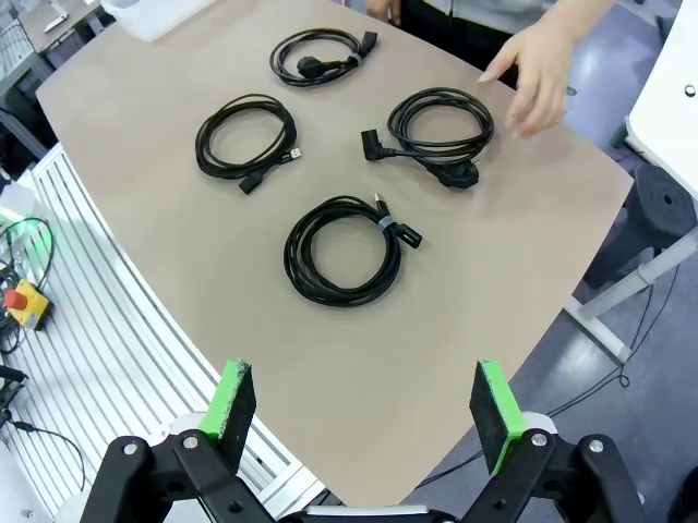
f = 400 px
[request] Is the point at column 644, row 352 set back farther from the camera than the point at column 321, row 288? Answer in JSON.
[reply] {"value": true}
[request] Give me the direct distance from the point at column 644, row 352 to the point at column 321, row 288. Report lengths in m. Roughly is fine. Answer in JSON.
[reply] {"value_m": 1.39}
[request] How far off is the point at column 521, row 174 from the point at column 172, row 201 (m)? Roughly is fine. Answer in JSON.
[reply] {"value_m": 0.49}
